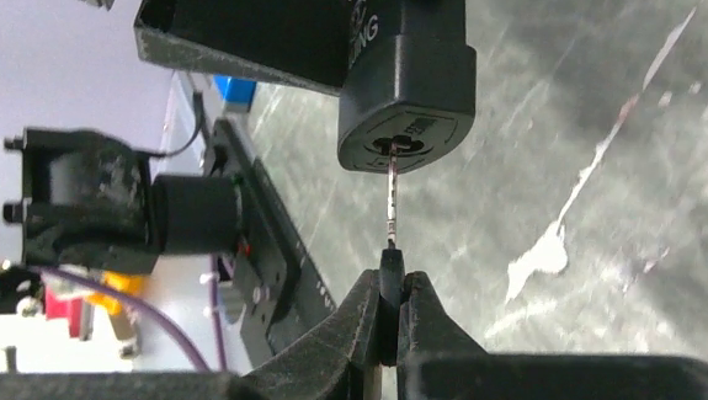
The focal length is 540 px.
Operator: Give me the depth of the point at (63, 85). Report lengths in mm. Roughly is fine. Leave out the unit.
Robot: 620
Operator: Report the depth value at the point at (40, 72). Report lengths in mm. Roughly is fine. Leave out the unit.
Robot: 602
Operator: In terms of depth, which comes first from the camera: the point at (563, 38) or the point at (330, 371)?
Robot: point at (330, 371)
